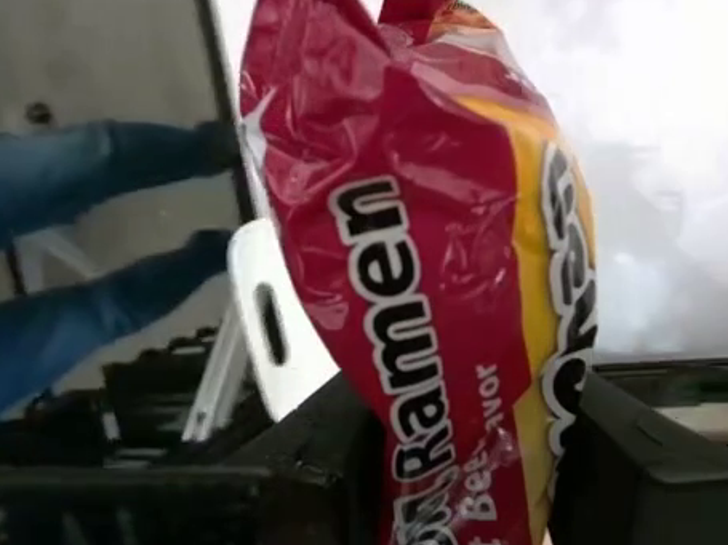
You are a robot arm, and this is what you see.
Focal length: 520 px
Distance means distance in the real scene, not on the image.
the point at (x=413, y=537) ↔ the point at (x=357, y=315) distance	3.7 centimeters
the red packet at (x=436, y=290)–the point at (x=677, y=443) distance	3.5 centimeters
sensor-to-red packet at (x=436, y=290) distance	6.2 centimeters
closer one (the point at (x=413, y=537), the point at (x=669, y=56))	The point at (x=413, y=537)
depth of the point at (x=708, y=80)	27.2 centimeters
farthest of the point at (x=268, y=262) and the point at (x=677, y=443)	The point at (x=268, y=262)
depth at the point at (x=357, y=315)	6.3 centimeters
